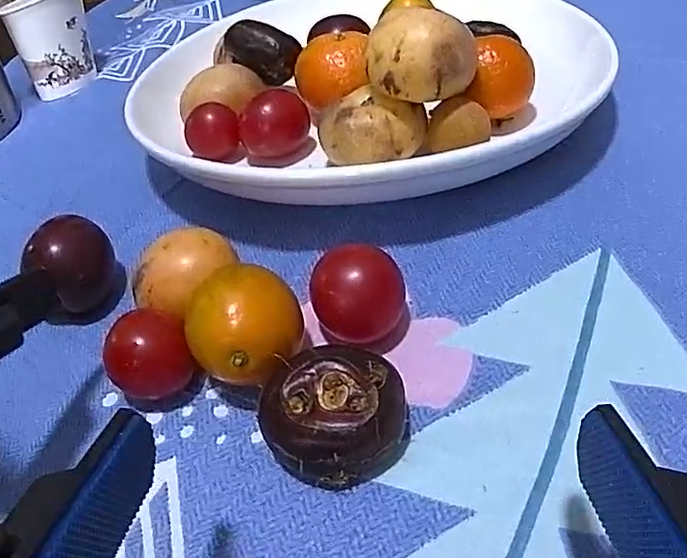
(1) If I drew a straight line from point (115, 229) to point (349, 290), how long would it be? I need it in millimetres. Roughly is fine.
Solution: Just about 144 mm.
(2) Point (108, 263) and point (363, 84): which is further from the camera?
Solution: I'd go with point (363, 84).
(3) How do point (445, 123) and point (270, 157) compare, which is closer to the camera?
Solution: point (445, 123)
(4) Estimate the distance from the camera to point (349, 290). I need it in millimetres. Roughly is fine.
Solution: The camera is 183 mm from point (349, 290).
(5) Please compute the straight-line distance between point (445, 123) and point (26, 425). I need it in millimetres. Roughly is fine.
Solution: The distance is about 199 mm.
(6) Distance of point (115, 229) from the lens? I need it in millimetres. Roughly is fine.
Solution: I'd estimate 270 mm.
(7) Please tell me the depth of point (26, 425) as seen from the camera. I need it in millimetres. Roughly is fine.
Solution: Depth: 192 mm.
(8) If I drew a straight line from point (363, 84) to point (108, 263), how long would it be? I need it in millimetres. Roughly is fine.
Solution: It comes to 141 mm.
